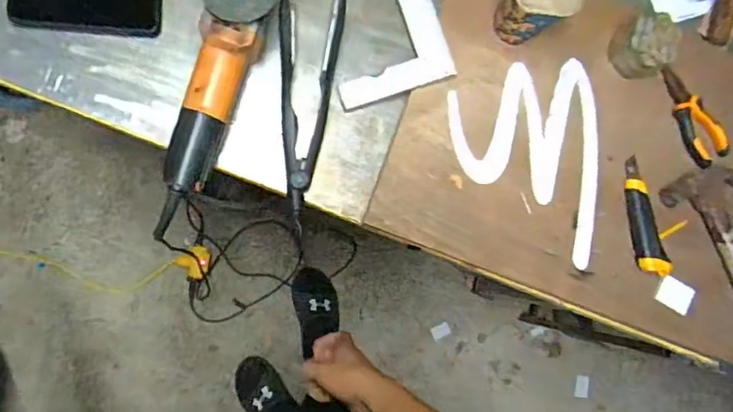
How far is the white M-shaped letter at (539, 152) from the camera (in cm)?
72.0
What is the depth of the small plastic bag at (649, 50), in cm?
72.1
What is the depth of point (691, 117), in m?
0.736
